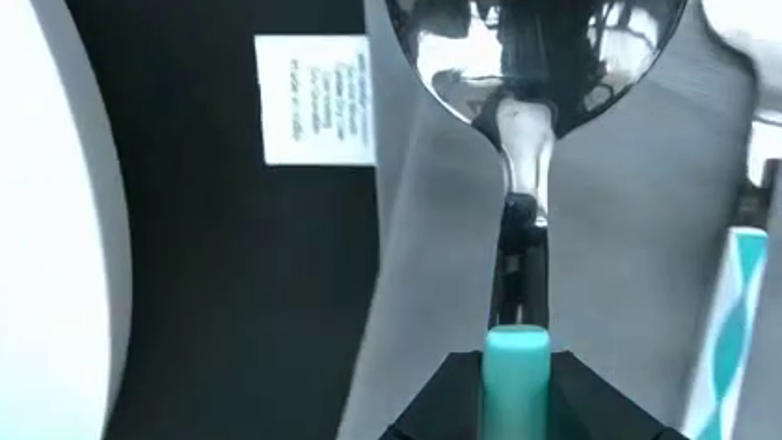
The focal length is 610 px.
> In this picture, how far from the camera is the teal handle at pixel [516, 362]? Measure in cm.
~9.4 cm
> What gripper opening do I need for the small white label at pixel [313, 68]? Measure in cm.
~2.3 cm
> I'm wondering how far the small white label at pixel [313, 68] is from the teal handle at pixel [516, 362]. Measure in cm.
~7.2 cm
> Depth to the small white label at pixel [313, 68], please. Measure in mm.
~120 mm
